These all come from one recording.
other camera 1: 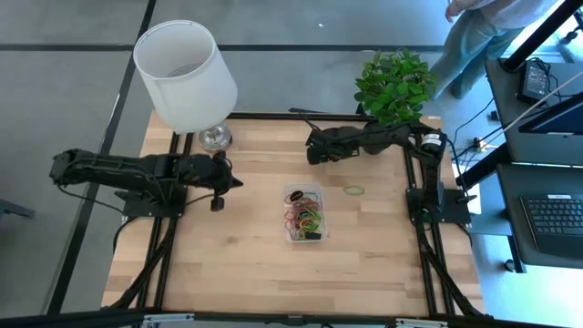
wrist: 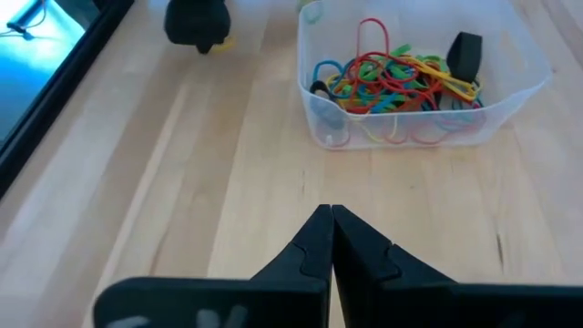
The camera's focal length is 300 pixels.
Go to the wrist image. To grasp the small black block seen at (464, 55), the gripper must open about three centimetres.
